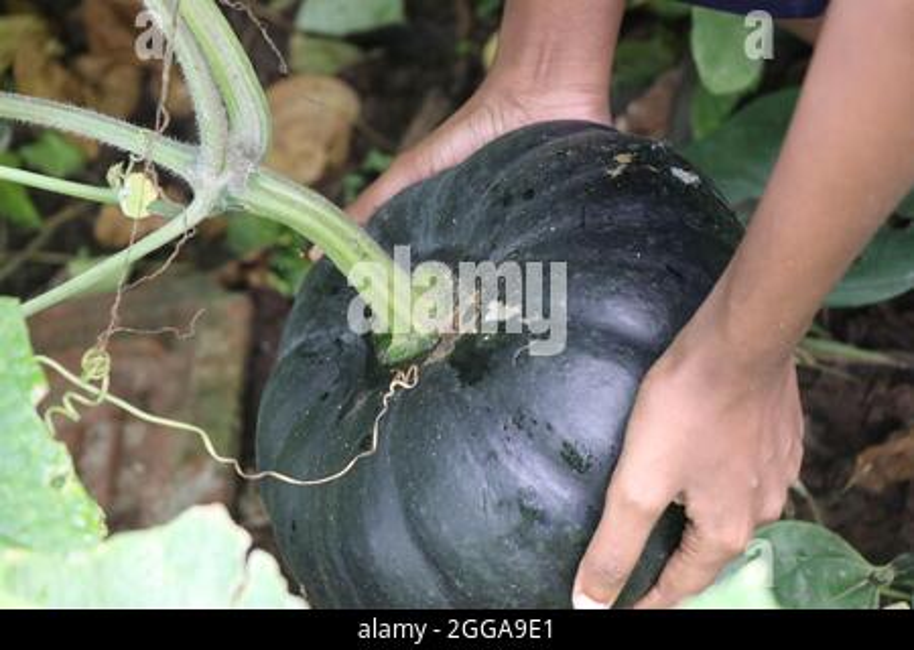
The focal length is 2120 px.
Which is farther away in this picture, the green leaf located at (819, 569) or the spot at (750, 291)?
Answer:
The green leaf located at (819, 569)
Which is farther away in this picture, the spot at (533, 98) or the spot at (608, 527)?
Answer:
The spot at (533, 98)
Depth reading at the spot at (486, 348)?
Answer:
40.3 inches
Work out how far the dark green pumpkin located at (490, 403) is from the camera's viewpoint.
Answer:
39.5 inches
